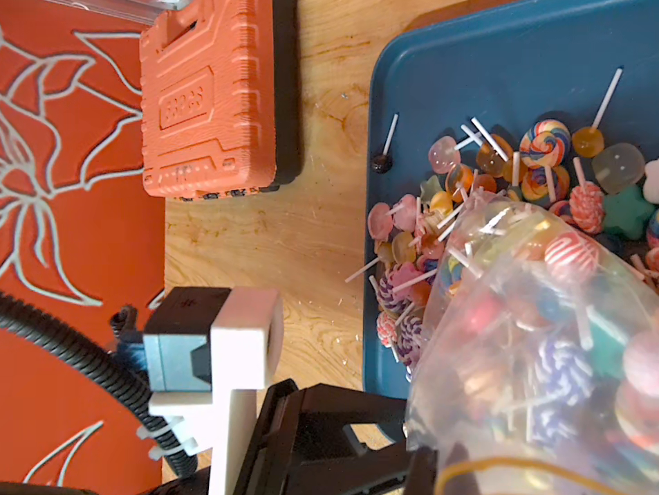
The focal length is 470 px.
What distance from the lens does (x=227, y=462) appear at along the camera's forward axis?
0.21 metres

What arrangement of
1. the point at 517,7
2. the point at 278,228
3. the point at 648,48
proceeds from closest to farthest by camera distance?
the point at 648,48 → the point at 517,7 → the point at 278,228

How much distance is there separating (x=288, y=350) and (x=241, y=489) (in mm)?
270

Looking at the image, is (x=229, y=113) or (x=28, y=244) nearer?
(x=229, y=113)

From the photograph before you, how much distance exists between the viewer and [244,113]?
0.41m

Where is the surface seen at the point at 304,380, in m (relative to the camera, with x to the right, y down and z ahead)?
(-0.018, 0.114, 0.466)

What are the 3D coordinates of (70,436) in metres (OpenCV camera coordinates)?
(-0.346, 0.242, 0.785)

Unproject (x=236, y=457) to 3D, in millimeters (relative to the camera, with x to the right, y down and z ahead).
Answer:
(-36, 82, 220)

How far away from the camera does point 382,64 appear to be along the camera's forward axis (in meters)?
0.33

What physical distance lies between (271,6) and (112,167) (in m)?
0.43

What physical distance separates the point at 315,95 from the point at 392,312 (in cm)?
20.8

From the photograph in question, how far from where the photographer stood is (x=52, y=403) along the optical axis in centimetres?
76.8

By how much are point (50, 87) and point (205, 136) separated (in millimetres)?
353

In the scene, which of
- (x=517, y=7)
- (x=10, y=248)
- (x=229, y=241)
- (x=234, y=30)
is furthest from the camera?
(x=10, y=248)

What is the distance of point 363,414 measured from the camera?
0.762ft

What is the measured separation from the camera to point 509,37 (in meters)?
0.25

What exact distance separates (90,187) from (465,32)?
24.76 inches

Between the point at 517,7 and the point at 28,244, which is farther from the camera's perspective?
the point at 28,244

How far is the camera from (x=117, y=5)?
0.71 meters

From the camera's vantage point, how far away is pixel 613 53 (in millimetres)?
198

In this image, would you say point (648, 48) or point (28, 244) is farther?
point (28, 244)

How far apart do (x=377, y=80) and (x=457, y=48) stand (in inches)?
2.82

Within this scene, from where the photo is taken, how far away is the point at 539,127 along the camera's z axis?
0.23 meters
